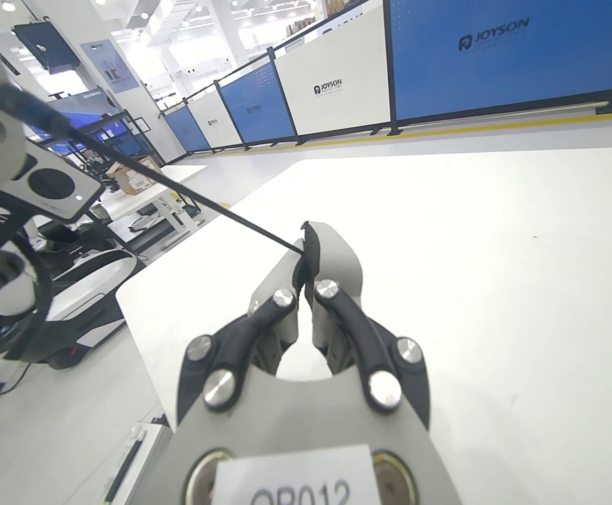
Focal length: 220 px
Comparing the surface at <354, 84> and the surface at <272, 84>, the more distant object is the surface at <272, 84>.
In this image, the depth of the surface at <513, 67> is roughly 4.4 ft.
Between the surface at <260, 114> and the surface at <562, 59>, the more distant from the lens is the surface at <260, 114>.
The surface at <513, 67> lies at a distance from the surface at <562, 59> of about 0.7 ft.
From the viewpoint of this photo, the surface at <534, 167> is 1.1 ft away.
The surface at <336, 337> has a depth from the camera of 0.3 ft.
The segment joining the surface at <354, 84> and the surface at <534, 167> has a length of 6.7 ft.
